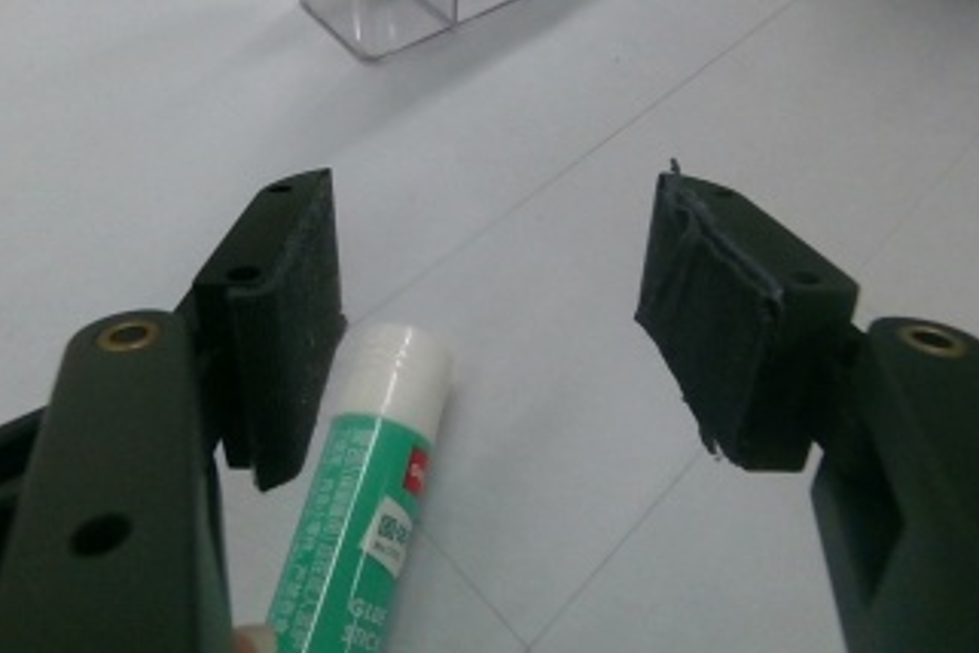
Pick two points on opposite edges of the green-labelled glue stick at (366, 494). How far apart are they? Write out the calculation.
Physical span ~ 2.3 cm
Edges: (316, 480), (416, 509)
Span in the image = sqrt((416 - 316)**2 + (509 - 480)**2) = 104 px
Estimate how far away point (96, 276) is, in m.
0.201
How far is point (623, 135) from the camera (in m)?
0.241
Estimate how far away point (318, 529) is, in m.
0.139
